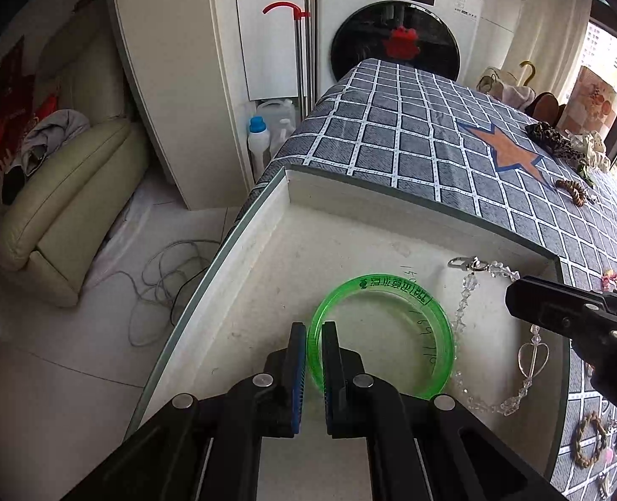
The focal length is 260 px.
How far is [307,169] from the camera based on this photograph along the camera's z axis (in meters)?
0.169

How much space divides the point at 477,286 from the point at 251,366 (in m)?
0.149

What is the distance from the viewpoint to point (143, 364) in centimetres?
63.1

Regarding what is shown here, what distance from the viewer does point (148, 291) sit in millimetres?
763

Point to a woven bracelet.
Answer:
[590, 438]

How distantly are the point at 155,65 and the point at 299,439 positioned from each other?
2.624 feet

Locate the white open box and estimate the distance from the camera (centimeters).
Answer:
(354,203), 17.0 centimeters

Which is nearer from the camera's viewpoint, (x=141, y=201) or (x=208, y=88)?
(x=208, y=88)

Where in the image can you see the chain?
(470, 282)

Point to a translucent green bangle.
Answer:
(396, 295)

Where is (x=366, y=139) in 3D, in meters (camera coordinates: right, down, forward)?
(0.059, -0.115, 0.248)

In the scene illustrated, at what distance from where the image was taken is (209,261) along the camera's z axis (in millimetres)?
828

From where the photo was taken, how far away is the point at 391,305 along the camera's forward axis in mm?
142

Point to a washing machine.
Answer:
(396, 30)

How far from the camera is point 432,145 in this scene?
24.4 centimetres

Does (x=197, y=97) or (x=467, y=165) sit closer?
(x=467, y=165)

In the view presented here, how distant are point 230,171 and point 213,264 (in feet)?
2.569

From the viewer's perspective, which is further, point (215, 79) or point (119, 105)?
point (119, 105)

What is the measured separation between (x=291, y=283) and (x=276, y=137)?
0.882 metres

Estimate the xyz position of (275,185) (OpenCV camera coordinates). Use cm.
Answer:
(-2.1, -4.2, 16.4)

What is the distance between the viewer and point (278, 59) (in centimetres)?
75.6

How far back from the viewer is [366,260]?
16.1 centimetres
